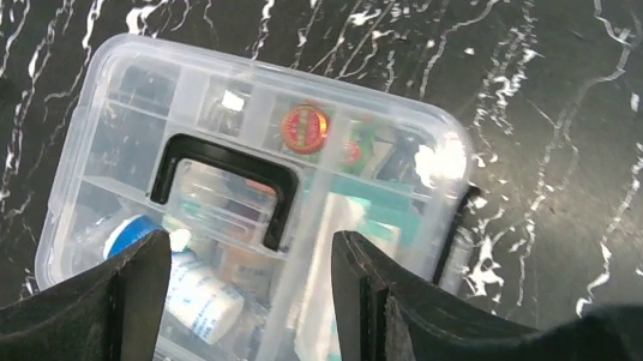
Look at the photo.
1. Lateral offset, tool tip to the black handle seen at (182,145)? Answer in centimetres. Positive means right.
-3.9
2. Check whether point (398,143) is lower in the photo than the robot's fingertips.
no
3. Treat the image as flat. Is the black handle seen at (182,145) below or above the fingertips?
above
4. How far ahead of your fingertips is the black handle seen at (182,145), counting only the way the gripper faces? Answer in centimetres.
9.3
